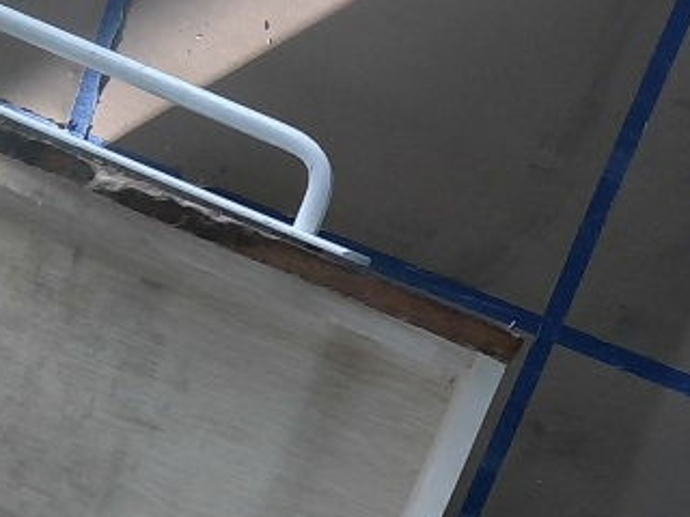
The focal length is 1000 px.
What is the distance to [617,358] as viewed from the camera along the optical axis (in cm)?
46.2

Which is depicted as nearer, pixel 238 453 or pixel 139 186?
pixel 139 186

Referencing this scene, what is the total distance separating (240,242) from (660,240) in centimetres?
23.1

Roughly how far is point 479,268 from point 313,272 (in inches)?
7.05

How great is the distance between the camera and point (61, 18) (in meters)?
0.485

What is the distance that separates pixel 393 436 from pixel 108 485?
108 millimetres

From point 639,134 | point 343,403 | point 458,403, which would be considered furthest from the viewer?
point 639,134

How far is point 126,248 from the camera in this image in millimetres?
377

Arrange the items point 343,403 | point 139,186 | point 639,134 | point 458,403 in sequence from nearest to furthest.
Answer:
point 139,186 < point 458,403 < point 343,403 < point 639,134

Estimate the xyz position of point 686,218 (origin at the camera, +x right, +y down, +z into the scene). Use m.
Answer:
(0.157, -0.019, 0.452)

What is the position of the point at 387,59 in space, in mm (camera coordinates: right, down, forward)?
(20, -90, 465)

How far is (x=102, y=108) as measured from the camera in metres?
0.486

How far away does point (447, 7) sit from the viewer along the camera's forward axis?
460 mm

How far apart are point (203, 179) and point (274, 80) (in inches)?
2.24

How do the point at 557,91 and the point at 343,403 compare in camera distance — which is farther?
the point at 557,91

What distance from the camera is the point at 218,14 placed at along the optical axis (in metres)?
0.474

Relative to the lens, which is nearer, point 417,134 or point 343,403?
point 343,403

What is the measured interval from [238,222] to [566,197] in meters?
0.204

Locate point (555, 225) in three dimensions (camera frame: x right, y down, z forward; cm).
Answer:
(9.7, -1.6, 46.1)

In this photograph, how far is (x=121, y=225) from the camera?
33.3 centimetres

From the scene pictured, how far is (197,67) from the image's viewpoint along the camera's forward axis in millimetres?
478

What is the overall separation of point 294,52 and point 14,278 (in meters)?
0.168

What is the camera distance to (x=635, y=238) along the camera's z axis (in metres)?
0.456
